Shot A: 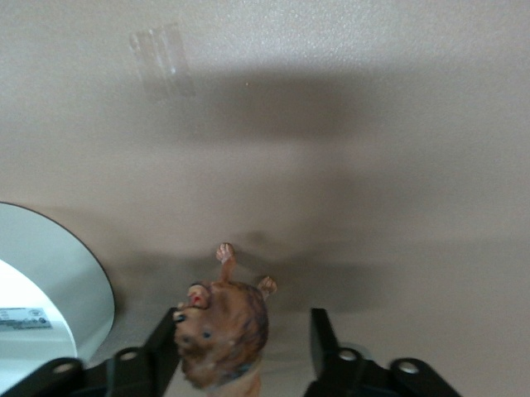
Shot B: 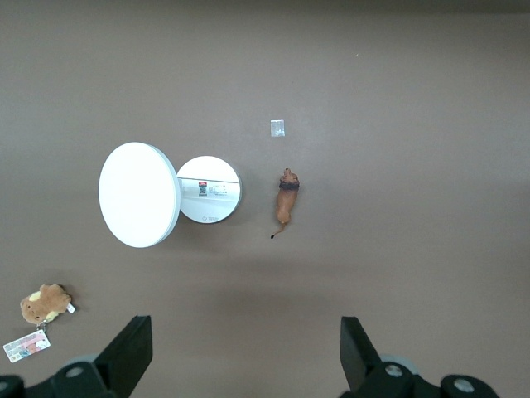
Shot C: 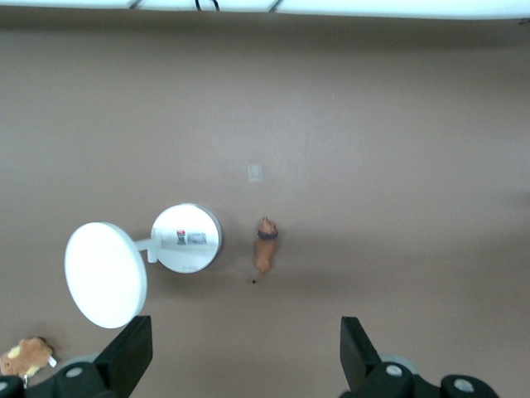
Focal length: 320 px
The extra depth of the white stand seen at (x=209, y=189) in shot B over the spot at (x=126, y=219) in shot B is 20.4 centimetres.
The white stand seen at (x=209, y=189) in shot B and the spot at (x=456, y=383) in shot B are 50.3 centimetres apart.
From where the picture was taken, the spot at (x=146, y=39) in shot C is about 56.4 centimetres away.
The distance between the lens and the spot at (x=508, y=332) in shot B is 58.9 centimetres.
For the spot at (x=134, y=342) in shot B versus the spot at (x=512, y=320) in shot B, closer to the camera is the spot at (x=134, y=342) in shot B.
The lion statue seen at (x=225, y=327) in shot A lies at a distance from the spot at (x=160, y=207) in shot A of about 7.9 centimetres.
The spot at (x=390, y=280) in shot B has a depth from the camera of 59.0 centimetres.
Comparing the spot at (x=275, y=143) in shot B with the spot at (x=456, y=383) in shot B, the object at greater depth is the spot at (x=275, y=143) in shot B.
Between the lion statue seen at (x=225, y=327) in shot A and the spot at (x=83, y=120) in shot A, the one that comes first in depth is the lion statue seen at (x=225, y=327) in shot A.
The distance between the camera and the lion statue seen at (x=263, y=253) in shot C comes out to 52.8 centimetres.
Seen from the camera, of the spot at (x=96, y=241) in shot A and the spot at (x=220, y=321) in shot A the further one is the spot at (x=96, y=241) in shot A.
